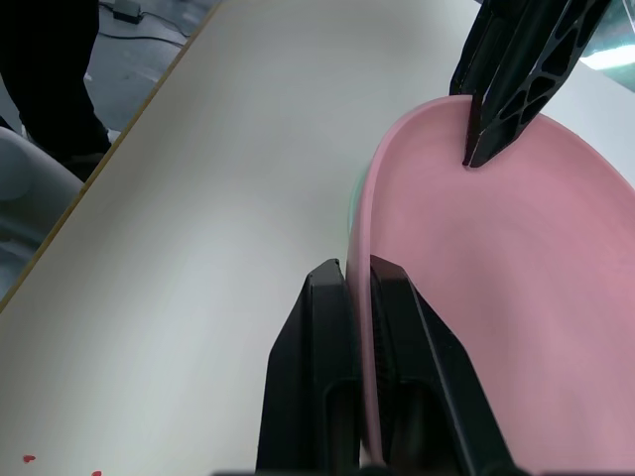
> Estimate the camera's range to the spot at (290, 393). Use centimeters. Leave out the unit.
6.1
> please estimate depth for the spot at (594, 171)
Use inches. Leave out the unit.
6.2
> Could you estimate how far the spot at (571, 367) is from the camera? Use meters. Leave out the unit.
0.141
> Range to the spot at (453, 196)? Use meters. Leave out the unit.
0.141
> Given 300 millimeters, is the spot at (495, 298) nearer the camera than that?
yes
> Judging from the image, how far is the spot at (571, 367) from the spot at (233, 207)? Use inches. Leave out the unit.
7.9
